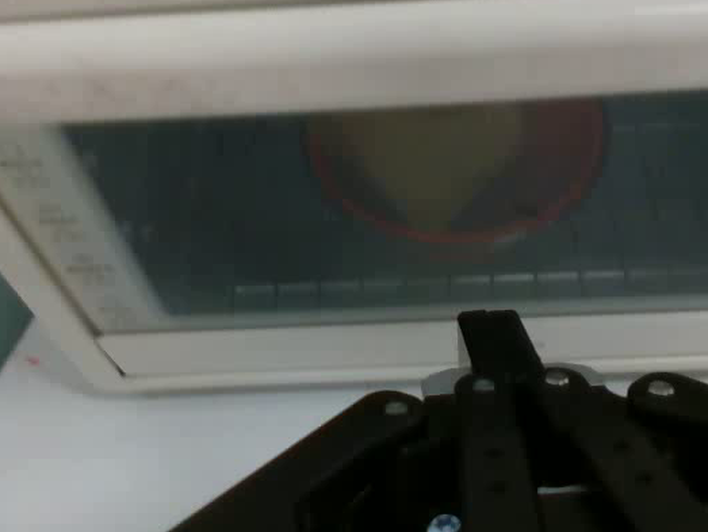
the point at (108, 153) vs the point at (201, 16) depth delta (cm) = 10.7
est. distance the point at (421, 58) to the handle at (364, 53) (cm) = 1.3
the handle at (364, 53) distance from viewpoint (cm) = 18.7
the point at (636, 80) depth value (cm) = 19.3
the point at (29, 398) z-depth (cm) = 46.2
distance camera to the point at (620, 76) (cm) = 19.2
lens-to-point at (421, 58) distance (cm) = 18.8
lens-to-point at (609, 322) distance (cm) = 39.2
